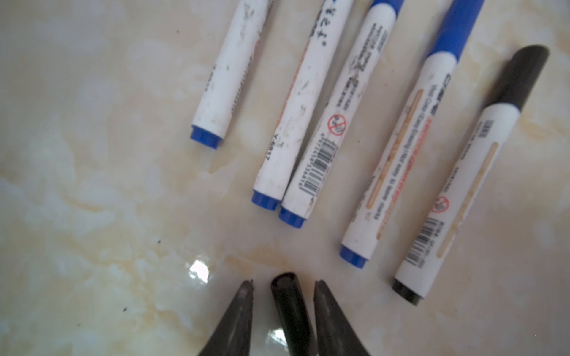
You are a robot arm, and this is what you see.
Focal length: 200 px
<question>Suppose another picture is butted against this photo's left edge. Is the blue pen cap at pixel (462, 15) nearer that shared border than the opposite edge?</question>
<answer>No</answer>
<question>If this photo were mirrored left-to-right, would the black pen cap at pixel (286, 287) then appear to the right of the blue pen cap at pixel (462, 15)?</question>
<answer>Yes</answer>
